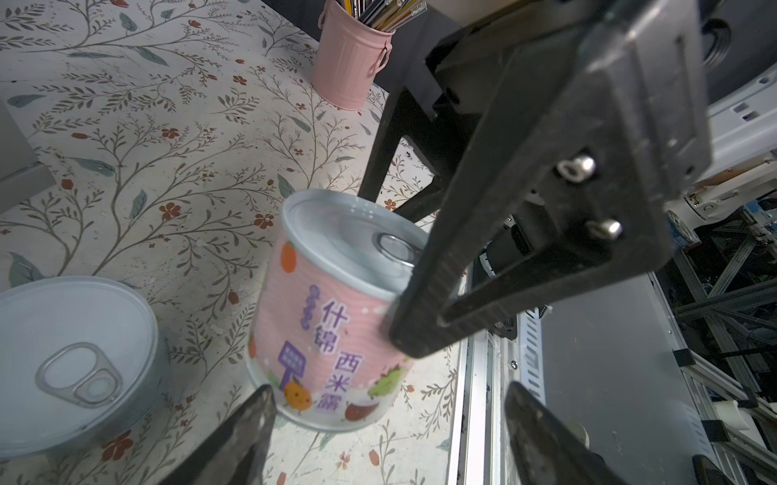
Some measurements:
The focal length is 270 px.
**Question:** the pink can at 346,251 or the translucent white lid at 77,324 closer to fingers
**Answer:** The pink can

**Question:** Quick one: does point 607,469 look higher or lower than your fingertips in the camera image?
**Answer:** Lower

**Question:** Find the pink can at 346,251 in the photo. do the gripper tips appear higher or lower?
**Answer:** Lower

